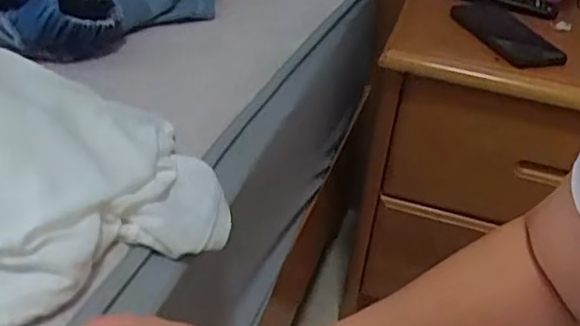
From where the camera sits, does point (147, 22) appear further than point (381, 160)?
No

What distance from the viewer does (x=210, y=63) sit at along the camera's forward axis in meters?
0.649

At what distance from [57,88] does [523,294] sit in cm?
36.2

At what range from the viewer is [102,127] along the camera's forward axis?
46.0 cm

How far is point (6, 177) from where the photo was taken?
1.260 feet

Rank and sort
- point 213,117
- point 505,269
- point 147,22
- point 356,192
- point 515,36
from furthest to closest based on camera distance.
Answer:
1. point 356,192
2. point 515,36
3. point 147,22
4. point 213,117
5. point 505,269

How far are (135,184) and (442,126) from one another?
46.4 cm

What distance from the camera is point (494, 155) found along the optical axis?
0.798m

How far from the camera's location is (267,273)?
29.15 inches

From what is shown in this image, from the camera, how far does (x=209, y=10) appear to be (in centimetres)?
72.0

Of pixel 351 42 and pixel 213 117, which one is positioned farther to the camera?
pixel 351 42

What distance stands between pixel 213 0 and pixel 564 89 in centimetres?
44.1

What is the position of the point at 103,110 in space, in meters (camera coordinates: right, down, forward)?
(-0.144, -0.041, 0.480)

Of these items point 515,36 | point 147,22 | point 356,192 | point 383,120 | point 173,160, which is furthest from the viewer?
point 356,192

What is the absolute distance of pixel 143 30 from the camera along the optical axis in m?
0.667

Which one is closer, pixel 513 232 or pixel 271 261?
pixel 513 232

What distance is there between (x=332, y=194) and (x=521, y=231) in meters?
0.518

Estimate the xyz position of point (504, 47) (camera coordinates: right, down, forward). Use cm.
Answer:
(31.4, -16.9, 87.5)

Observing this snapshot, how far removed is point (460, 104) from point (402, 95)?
7.1 centimetres

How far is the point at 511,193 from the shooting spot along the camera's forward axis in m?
0.829

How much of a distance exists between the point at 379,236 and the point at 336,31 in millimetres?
318

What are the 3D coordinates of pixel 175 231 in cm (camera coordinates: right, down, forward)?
(-7.7, 4.6, 42.1)

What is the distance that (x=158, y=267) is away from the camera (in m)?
0.422
